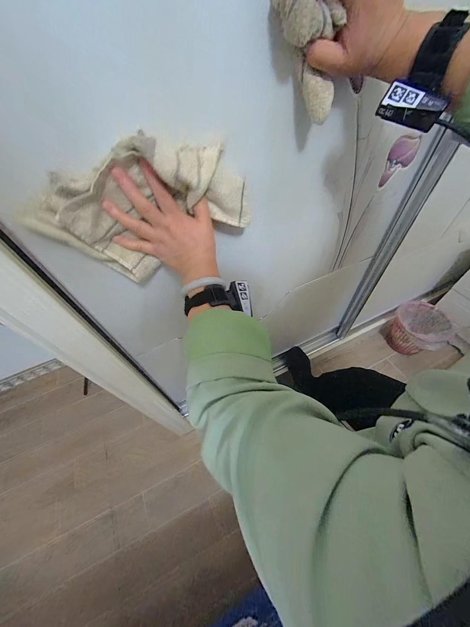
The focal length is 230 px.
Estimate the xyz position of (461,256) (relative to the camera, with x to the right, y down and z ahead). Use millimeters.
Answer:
(917, -231, 924)

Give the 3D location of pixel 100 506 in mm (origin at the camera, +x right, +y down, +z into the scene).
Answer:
(-510, 733, 867)

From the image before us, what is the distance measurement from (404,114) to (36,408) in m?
1.600

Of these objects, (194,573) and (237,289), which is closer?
(237,289)

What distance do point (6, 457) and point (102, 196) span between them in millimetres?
1344

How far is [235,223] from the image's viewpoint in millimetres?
393

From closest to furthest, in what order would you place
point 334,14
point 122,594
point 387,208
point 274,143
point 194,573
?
point 334,14, point 274,143, point 387,208, point 122,594, point 194,573

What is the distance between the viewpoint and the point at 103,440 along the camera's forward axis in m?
0.998

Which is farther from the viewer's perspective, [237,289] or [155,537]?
[155,537]

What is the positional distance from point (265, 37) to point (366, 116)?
8.26 inches

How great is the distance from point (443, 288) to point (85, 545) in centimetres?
181.6

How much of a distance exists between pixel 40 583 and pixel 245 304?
3.948 ft

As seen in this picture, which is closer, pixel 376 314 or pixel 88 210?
pixel 88 210

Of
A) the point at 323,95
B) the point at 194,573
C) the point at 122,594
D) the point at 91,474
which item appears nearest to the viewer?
the point at 323,95

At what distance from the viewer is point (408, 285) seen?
3.314ft

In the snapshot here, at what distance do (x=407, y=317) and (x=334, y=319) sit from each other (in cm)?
38.8

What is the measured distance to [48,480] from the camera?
3.101 ft

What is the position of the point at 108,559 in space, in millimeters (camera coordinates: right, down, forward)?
(-427, 830, 771)

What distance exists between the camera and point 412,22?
0.868 feet

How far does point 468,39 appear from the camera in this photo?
24.2cm

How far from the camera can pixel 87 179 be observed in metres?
0.272

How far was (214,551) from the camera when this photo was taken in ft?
2.703

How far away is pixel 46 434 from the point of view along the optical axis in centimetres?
105.6
